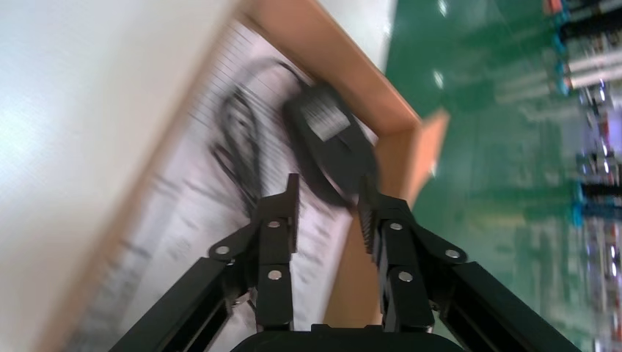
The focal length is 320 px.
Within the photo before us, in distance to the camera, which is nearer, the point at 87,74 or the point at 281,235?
the point at 281,235

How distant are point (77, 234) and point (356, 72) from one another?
19.2 cm

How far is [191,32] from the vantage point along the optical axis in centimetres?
19.0

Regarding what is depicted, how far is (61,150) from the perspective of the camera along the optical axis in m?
0.147

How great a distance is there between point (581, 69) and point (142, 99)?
4476 mm

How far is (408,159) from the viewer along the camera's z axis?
258 millimetres

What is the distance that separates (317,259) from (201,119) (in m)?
0.123

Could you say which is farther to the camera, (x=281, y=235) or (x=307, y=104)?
(x=307, y=104)

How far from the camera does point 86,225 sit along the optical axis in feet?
0.492

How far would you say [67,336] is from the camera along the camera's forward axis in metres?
0.141

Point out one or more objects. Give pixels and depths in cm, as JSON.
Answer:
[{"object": "mouse", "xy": [330, 140], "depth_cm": 22.5}]

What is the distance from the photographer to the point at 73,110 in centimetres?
15.1

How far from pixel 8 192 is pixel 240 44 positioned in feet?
0.472

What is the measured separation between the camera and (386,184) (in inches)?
10.26

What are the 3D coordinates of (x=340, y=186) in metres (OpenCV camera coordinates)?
(0.020, 0.005, 0.226)

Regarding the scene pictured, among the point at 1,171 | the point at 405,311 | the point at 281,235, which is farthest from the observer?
the point at 1,171

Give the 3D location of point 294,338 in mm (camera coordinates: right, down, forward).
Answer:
(-4, 32, 64)

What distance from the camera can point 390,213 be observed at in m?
0.114
